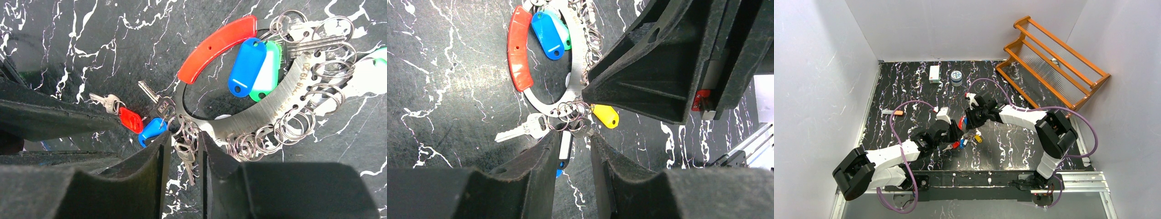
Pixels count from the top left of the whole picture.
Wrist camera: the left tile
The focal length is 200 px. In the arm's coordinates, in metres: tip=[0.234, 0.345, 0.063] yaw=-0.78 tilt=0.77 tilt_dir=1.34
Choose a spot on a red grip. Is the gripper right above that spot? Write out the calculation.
Red grip: pixel (217, 44)
Spot straight below the gripper: (207, 119)
Error right in the image ~ 0.012 m
Error up in the image ~ 0.068 m
Image right, in the arm's axes = (cos(yaw), sin(yaw)) = (cos(-0.78), sin(-0.78)) = (0.711, -0.703)
Image up, in the arm's axes = (-sin(yaw), cos(yaw)) = (0.703, 0.711)
Move = error right * image right + error up * image up = 0.012 * (0.711, -0.703) + 0.068 * (0.703, 0.711) = (0.056, 0.040) m
Target = tip + move = (0.234, 0.345) + (0.056, 0.040) = (0.290, 0.385) m
Length of the move = sqrt(0.056**2 + 0.040**2) = 0.069 m
Lined up (within 0.02 m)? 0.069 >= 0.02, so no
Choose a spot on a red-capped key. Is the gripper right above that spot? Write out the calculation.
Red-capped key: pixel (130, 120)
Spot straight below the gripper: (207, 119)
Error right in the image ~ -0.088 m
Error up in the image ~ -0.009 m
Image right, in the arm's axes = (cos(yaw), sin(yaw)) = (cos(-0.78), sin(-0.78)) = (0.711, -0.703)
Image up, in the arm's axes = (-sin(yaw), cos(yaw)) = (0.703, 0.711)
Move = error right * image right + error up * image up = -0.088 * (0.711, -0.703) + (-0.009) * (0.703, 0.711) = (-0.069, 0.055) m
Target = tip + move = (0.234, 0.345) + (-0.069, 0.055) = (0.165, 0.400) m
Length of the move = sqrt((-0.069)**2 + 0.055**2) = 0.088 m
Lined up (within 0.02 m)? 0.088 >= 0.02, so no
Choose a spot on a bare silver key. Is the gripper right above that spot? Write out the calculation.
Bare silver key: pixel (184, 159)
Spot straight below the gripper: (207, 119)
Error right in the image ~ -0.026 m
Error up in the image ~ -0.049 m
Image right, in the arm's axes = (cos(yaw), sin(yaw)) = (cos(-0.78), sin(-0.78)) = (0.711, -0.703)
Image up, in the arm's axes = (-sin(yaw), cos(yaw)) = (0.703, 0.711)
Move = error right * image right + error up * image up = -0.026 * (0.711, -0.703) + (-0.049) * (0.703, 0.711) = (-0.053, -0.017) m
Target = tip + move = (0.234, 0.345) + (-0.053, -0.017) = (0.181, 0.328) m
Length of the move = sqrt((-0.053)**2 + (-0.017)**2) = 0.056 m
Lined up (within 0.02 m)? 0.056 >= 0.02, so no
